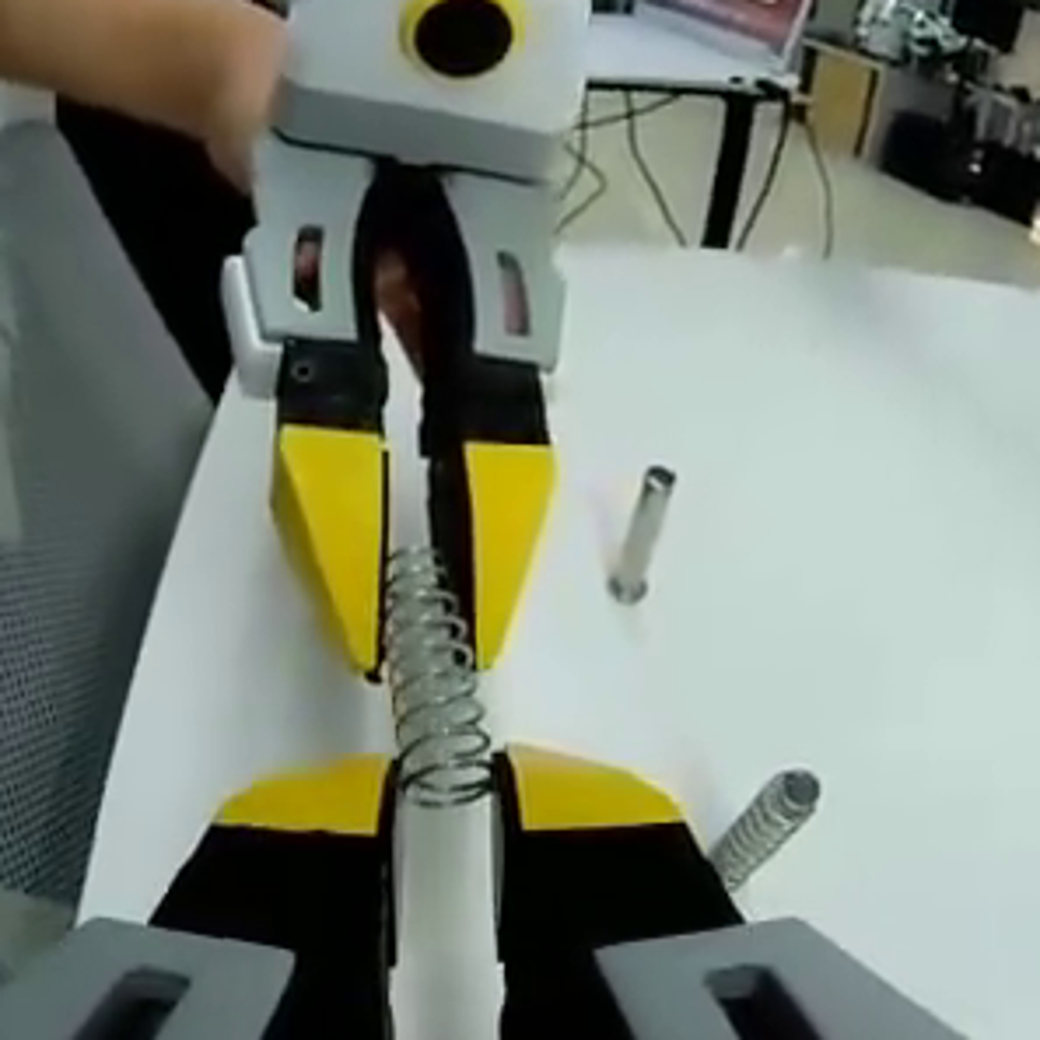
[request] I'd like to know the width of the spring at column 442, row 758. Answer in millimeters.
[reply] about 16 mm
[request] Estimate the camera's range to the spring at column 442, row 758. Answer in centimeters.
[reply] about 11.8 cm
